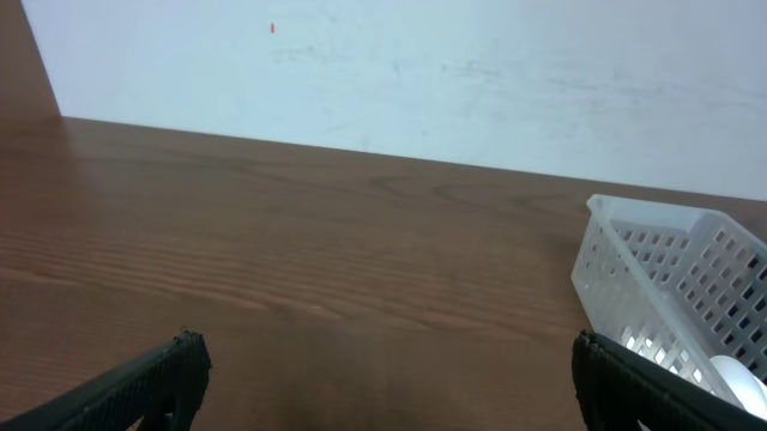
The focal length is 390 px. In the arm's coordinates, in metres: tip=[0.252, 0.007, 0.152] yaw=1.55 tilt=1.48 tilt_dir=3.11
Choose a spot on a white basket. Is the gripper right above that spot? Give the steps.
White basket: pixel (671, 269)
Going straight down, the gripper lands: below the picture
Error right in the picture: about 0.298 m
Error up in the picture: about 0.235 m
Picture right, in the arm's axes = (cos(yaw), sin(yaw)) = (cos(1.55), sin(1.55)) = (0.021, 1.000)
Picture up, in the arm's axes = (-sin(yaw), cos(yaw)) = (-1.000, 0.021)
Move = error right * picture right + error up * picture up = 0.298 * (0.021, 1.000) + 0.235 * (-1.000, 0.021) = (-0.229, 0.303) m
Target = tip + move = (0.252, 0.007) + (-0.229, 0.303) = (0.023, 0.310) m
Distance to move = sqrt((-0.229)^2 + 0.303^2) = 0.380 m
Lined up (within 0.02 m)? 0.380 >= 0.02, so no
